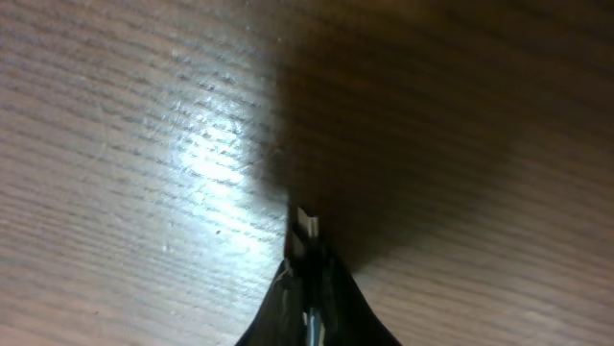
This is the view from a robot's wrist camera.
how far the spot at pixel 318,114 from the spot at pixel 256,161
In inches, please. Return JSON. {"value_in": 0.8}
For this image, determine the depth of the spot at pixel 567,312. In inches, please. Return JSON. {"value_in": 3.9}
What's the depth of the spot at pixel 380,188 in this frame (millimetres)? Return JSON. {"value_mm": 83}
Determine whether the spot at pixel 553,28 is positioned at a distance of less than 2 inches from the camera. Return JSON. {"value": false}
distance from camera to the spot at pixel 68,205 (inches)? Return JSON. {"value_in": 3.6}
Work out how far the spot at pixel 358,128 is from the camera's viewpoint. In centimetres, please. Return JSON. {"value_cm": 7.6}
